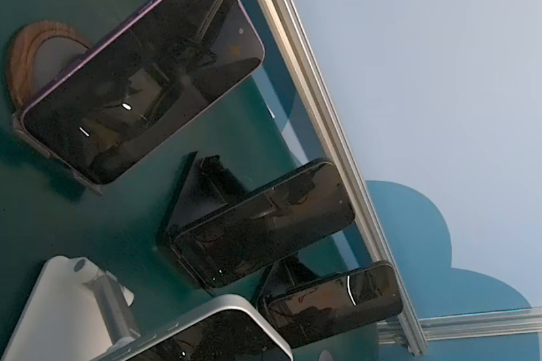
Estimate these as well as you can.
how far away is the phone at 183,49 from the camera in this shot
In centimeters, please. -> 26.4 centimeters.
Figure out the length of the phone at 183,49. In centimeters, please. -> 14.3 centimeters.
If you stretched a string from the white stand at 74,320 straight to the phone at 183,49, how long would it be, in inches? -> 6.6 inches.
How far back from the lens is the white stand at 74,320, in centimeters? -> 28.1 centimeters.
